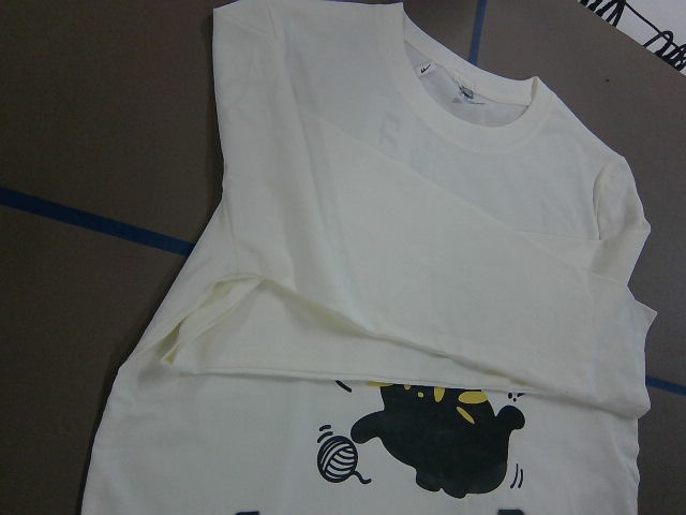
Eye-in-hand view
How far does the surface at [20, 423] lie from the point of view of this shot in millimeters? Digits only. 278
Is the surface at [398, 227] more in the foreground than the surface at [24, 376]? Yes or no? no
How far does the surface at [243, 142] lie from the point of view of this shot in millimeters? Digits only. 362
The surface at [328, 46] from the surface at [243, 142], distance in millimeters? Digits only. 116
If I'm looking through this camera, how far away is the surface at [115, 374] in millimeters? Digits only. 303
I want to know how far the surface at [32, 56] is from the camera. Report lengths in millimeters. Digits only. 310
